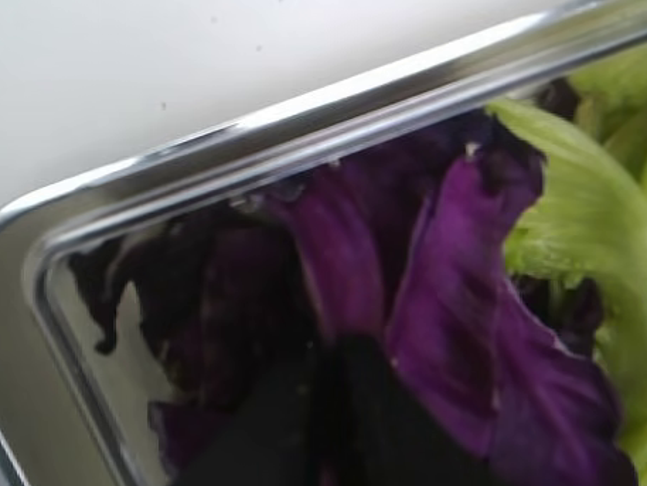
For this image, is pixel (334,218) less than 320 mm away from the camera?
yes
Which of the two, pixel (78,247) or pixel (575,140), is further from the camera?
pixel (575,140)
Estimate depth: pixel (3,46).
144 mm
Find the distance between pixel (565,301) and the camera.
154 mm
